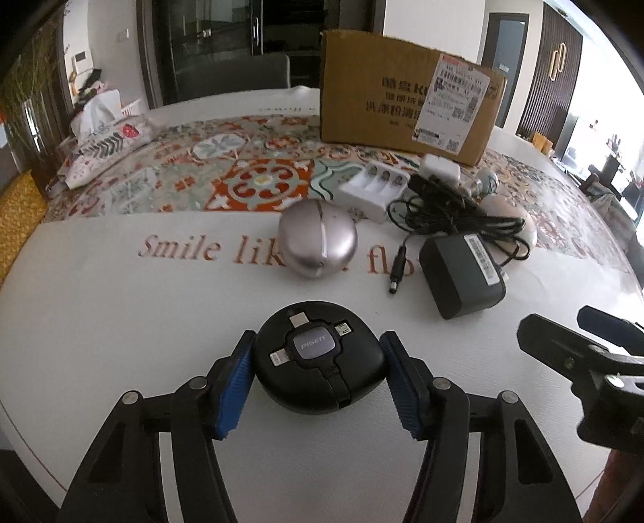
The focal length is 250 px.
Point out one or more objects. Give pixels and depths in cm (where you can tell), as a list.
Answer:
- black power adapter (462, 276): 13.1 cm
- white battery charger (374, 186): 21.6 cm
- silver egg-shaped case (317, 243): 14.2 cm
- yellow woven mat (20, 217)
- round black PISEN cable reel (317, 357)
- patterned pouch (105, 148)

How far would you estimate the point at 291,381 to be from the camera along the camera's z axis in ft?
0.293

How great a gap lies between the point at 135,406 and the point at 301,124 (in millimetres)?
397

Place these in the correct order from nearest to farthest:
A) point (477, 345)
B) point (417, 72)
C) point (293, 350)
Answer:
point (293, 350) < point (477, 345) < point (417, 72)

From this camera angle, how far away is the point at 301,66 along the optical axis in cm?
234.7

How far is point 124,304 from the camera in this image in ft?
0.461

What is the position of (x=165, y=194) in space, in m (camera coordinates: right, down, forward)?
(-0.166, -0.086, 0.221)

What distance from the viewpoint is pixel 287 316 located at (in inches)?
4.33

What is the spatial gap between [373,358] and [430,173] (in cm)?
19.9

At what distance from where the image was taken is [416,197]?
0.208 meters

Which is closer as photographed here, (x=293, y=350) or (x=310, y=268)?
(x=293, y=350)

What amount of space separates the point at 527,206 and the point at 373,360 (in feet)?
1.096

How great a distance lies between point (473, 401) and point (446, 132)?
0.997 feet

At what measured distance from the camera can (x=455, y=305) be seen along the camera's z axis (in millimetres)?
129

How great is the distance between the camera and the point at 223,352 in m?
0.128

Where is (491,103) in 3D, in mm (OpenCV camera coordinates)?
(213, -210, 195)

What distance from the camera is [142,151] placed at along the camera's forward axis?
1.022 feet

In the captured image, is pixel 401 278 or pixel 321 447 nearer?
pixel 321 447
